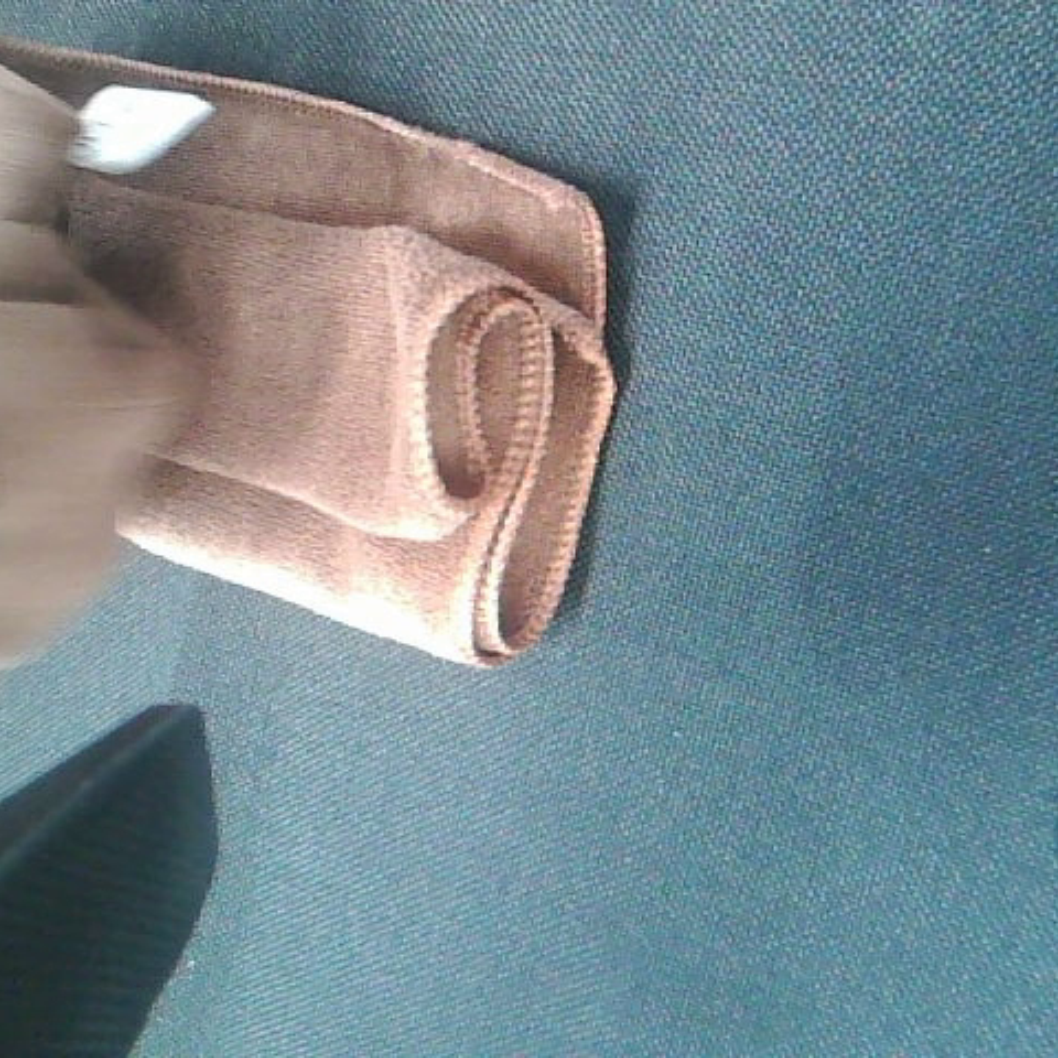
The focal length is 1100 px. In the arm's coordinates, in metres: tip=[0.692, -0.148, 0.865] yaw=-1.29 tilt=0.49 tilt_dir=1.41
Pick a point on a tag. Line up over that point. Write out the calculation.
Tag: at (142, 122)
Where the gripper would land: (859, 568)
Error right in the picture: about -0.159 m
Error up in the picture: about 0.091 m
Picture right, in the arm's axes = (cos(yaw), sin(yaw)) = (cos(-1.29), sin(-1.29)) = (0.277, -0.961)
Picture up, in the arm's axes = (-sin(yaw), cos(yaw)) = (0.961, 0.277)
Move = error right * picture right + error up * picture up = -0.159 * (0.277, -0.961) + 0.091 * (0.961, 0.277) = (0.043, 0.178) m
Target = tip + move = (0.692, -0.148) + (0.043, 0.178) = (0.735, 0.030) m
Length of the move = sqrt(0.043^2 + 0.178^2) = 0.183 m
Lined up before moving (within 0.02 m)? 0.183 >= 0.02, so no
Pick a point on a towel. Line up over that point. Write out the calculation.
Towel: at (382, 292)
Where the gripper would land: (859, 568)
Error right in the picture: about -0.085 m
Error up in the picture: about 0.054 m
Picture right, in the arm's axes = (cos(yaw), sin(yaw)) = (cos(-1.29), sin(-1.29)) = (0.277, -0.961)
Picture up, in the arm's axes = (-sin(yaw), cos(yaw)) = (0.961, 0.277)
Move = error right * picture right + error up * picture up = -0.085 * (0.277, -0.961) + 0.054 * (0.961, 0.277) = (0.028, 0.097) m
Target = tip + move = (0.692, -0.148) + (0.028, 0.097) = (0.720, -0.051) m
Length of the move = sqrt(0.028^2 + 0.097^2) = 0.101 m
Lined up before moving (within 0.02 m)? 0.101 >= 0.02, so no
